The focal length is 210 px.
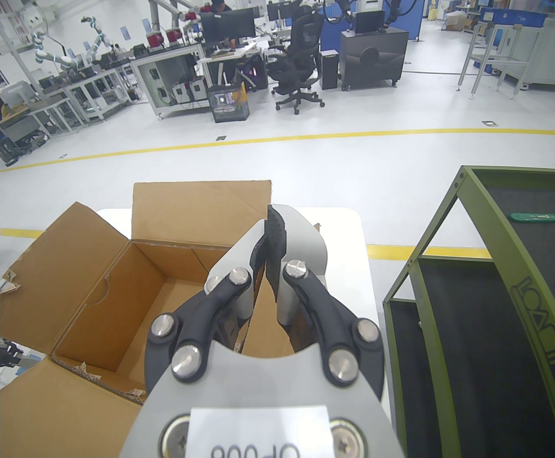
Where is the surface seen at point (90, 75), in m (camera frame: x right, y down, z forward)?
(-3.477, -2.869, 3.809)

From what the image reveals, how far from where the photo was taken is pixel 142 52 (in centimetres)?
325.3

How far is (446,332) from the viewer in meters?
0.500

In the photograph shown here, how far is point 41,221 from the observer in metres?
1.952

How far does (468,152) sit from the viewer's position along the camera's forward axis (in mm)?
1652

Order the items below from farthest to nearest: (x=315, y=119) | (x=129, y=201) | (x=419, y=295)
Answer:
(x=315, y=119) → (x=129, y=201) → (x=419, y=295)

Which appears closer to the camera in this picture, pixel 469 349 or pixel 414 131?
pixel 469 349

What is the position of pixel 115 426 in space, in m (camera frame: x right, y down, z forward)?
(-0.166, 0.224, 0.205)

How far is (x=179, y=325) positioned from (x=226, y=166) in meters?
2.110

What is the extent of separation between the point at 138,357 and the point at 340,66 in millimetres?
4026

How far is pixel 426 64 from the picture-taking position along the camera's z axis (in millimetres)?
3381

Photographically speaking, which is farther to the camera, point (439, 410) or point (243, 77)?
point (243, 77)

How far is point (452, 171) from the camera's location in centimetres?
153.2

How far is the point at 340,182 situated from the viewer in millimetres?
1637

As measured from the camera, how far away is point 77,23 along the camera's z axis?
374.3cm

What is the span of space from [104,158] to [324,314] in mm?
3558

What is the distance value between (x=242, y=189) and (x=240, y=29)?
3598 millimetres

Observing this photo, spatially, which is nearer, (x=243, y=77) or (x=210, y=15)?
(x=210, y=15)

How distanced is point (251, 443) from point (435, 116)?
306.9 cm

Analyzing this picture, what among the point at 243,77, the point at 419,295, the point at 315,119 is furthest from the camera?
the point at 243,77

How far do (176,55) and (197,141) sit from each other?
1.403 m

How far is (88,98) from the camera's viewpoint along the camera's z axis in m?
3.755

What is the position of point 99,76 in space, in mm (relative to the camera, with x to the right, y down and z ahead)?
(-3257, -2815, 3787)
